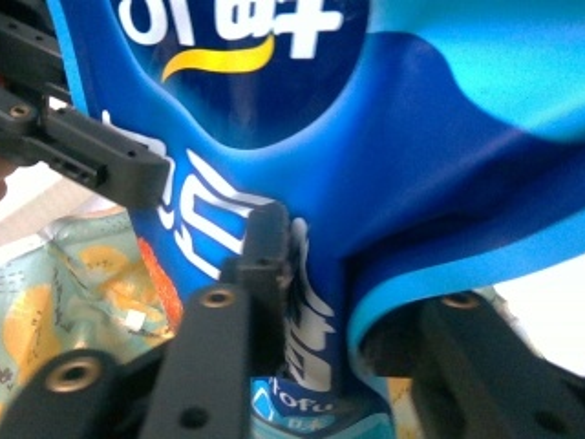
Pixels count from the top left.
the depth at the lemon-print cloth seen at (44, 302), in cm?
Roughly 18.3 centimetres.
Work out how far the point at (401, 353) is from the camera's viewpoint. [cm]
Roughly 7.9 centimetres.
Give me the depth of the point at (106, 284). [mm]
Roughly 225 millimetres.
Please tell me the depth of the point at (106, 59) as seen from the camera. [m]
Roughly 0.121 metres.
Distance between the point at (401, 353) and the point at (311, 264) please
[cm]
Roughly 2.5 centimetres.
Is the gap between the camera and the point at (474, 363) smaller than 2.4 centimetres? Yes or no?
No.
